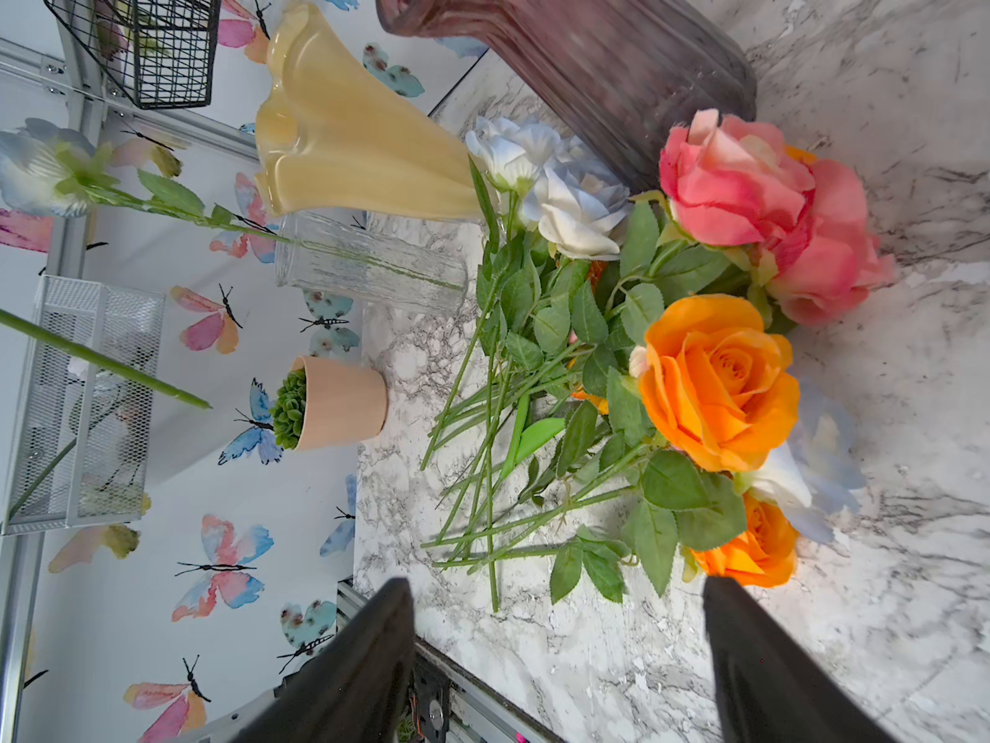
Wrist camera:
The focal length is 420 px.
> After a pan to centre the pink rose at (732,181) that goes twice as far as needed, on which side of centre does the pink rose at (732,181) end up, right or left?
left
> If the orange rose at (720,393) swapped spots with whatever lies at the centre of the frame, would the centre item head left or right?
right
